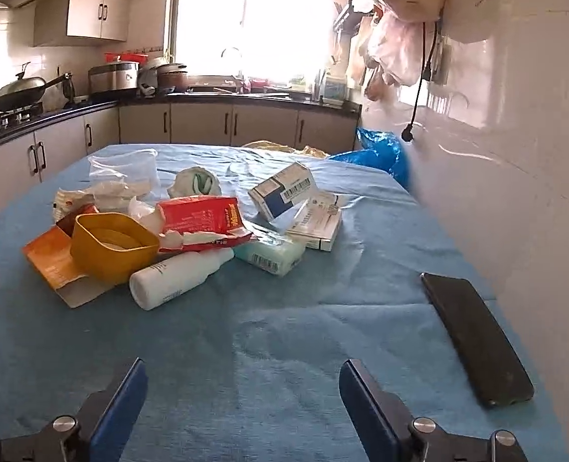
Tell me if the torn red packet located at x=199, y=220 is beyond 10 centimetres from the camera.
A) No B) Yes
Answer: B
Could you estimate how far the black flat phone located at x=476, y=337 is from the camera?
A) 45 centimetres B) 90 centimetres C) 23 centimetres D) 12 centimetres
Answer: C
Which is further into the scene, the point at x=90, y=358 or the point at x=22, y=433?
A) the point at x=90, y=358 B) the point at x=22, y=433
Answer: A
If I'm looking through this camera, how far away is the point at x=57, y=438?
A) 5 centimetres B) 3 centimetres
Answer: A
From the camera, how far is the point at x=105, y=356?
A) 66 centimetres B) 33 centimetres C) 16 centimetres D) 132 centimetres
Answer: C
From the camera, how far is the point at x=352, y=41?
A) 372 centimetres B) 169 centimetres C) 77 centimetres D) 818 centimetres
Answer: B
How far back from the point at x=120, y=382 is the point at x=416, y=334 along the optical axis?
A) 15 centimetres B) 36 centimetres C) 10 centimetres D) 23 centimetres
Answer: A
